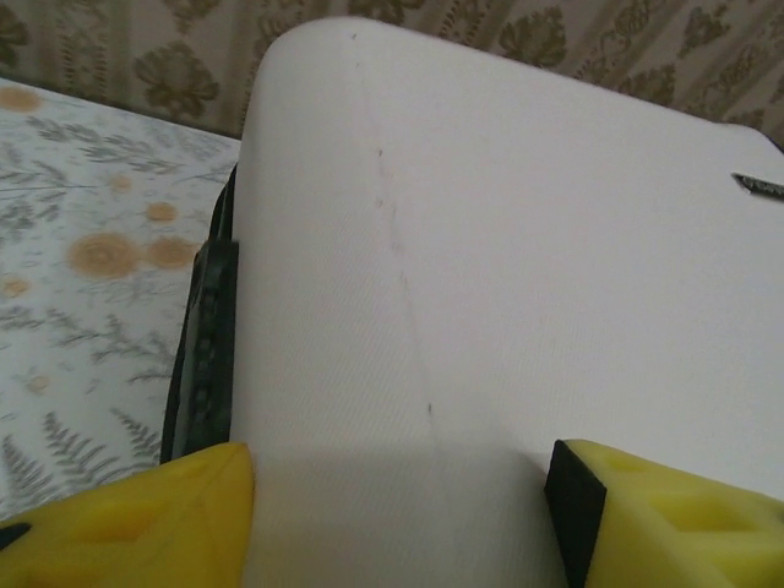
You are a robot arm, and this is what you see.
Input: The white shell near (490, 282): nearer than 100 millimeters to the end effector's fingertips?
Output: Yes
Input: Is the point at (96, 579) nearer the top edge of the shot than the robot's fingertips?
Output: No
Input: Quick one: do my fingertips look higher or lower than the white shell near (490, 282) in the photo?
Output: Lower
